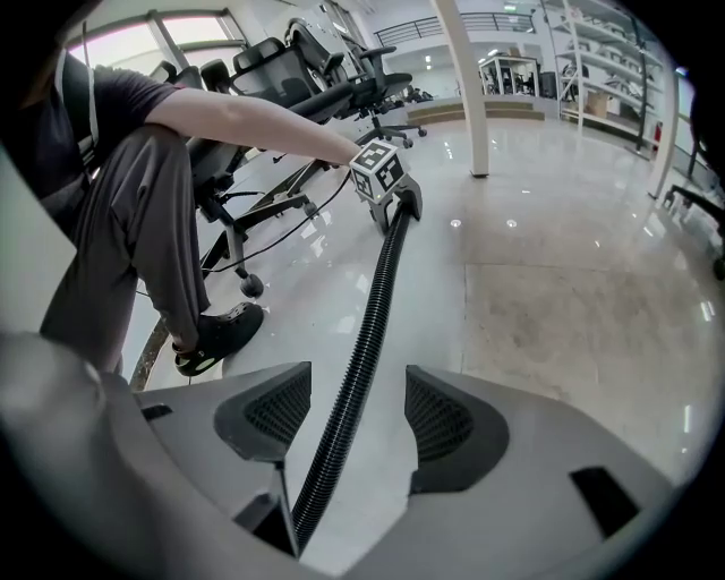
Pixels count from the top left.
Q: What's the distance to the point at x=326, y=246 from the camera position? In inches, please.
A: roughly 19.4in
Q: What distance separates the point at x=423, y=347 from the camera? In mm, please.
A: roughly 230mm
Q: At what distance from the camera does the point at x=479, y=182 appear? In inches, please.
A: roughly 16.8in
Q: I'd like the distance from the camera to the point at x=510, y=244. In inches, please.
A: roughly 10.6in
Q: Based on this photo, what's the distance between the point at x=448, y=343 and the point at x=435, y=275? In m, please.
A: roughly 0.126m
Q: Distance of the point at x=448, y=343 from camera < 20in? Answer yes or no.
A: yes
